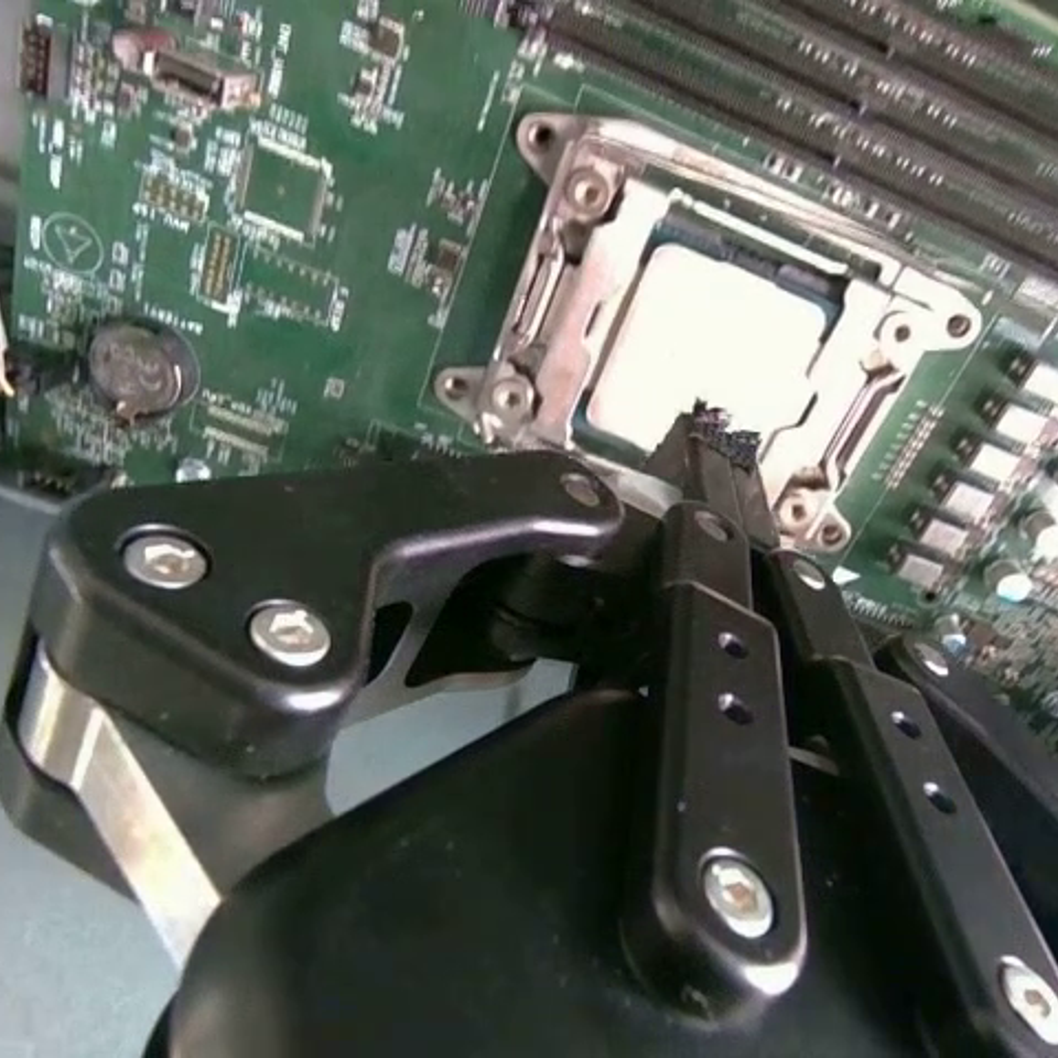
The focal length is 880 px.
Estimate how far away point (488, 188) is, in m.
0.174
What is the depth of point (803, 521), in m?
0.201
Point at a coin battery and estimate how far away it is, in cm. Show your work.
Pixel: (128, 366)
Opposite edges: (115, 317), (162, 412)
Span in the image = sqrt((162 - 115)^2 + (412 - 317)^2) = 106 px
Real span: about 2.2 cm
Distance from the camera = focal length * real span / span in the image = 880 * 2.2 / 106 = 18.3 cm
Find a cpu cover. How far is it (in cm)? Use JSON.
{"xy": [871, 386], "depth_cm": 18.7}
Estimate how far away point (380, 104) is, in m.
0.168
